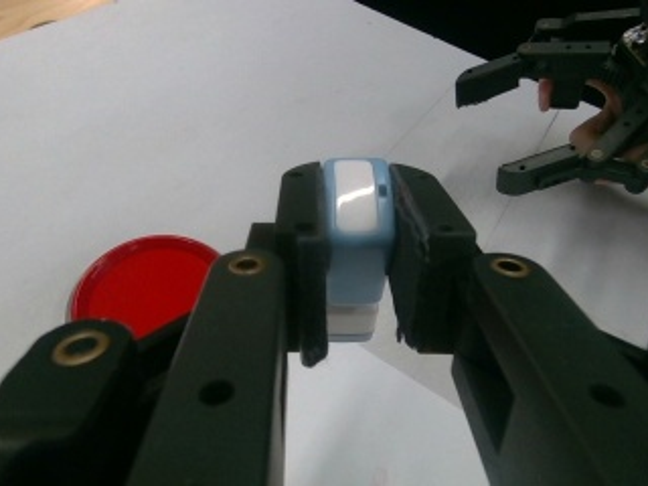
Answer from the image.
Input: Measure the small blue-and-white stamp near (357, 244) to the surface at (466, 310), straight line. Use centimeters.
Output: Roughly 2.9 centimeters.
Input: Measure the surface at (294, 408) to the surface at (604, 266), straight line. Use centimeters.
Output: Roughly 23.0 centimeters.
Input: Measure the surface at (401, 286) to the surface at (424, 456), straight line. Use centimeters.
Output: Roughly 13.2 centimeters.
Input: Measure the surface at (75, 144) to the surface at (312, 381), straight line. Use centimeters.
Output: Roughly 21.4 centimeters.
